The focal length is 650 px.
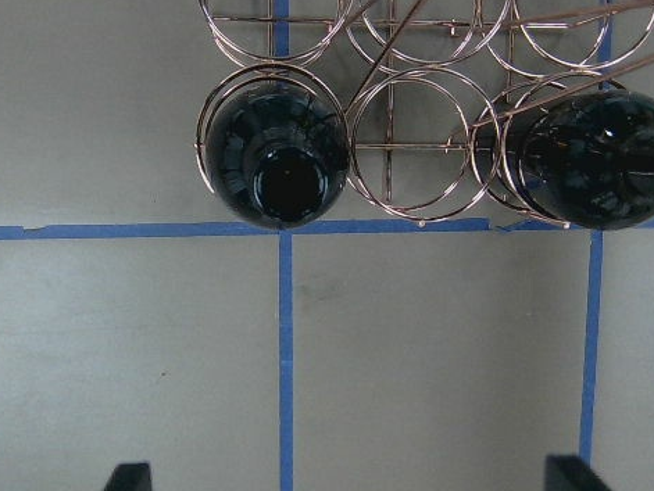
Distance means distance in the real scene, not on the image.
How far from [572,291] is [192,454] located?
1.032ft

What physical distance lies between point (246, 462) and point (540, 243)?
0.278 m

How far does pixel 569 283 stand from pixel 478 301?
7.2 centimetres

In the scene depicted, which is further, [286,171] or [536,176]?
[536,176]

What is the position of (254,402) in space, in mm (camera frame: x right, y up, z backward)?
(-55, -119, -488)

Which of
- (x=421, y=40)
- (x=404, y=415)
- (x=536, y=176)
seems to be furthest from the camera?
(x=404, y=415)

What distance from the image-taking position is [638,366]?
1.691ft

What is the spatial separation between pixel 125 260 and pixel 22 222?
0.253 ft

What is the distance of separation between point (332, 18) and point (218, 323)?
0.236m

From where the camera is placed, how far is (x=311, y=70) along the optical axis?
45.6 cm

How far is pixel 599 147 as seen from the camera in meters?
0.309

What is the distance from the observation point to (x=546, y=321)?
503mm

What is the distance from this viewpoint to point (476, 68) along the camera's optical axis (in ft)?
1.533

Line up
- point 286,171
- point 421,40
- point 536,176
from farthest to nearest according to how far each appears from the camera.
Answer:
point 421,40
point 536,176
point 286,171

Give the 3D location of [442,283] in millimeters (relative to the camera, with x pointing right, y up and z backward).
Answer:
(86, -29, -490)

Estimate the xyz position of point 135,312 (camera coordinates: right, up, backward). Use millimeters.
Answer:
(-141, -50, -470)

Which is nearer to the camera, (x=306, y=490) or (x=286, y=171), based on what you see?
(x=286, y=171)

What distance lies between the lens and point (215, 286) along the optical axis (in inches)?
18.63

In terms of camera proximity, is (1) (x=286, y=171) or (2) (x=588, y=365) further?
(2) (x=588, y=365)

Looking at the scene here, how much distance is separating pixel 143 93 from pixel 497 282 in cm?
29.4

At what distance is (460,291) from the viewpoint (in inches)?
19.38

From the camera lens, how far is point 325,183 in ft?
0.713

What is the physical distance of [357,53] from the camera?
0.457 metres
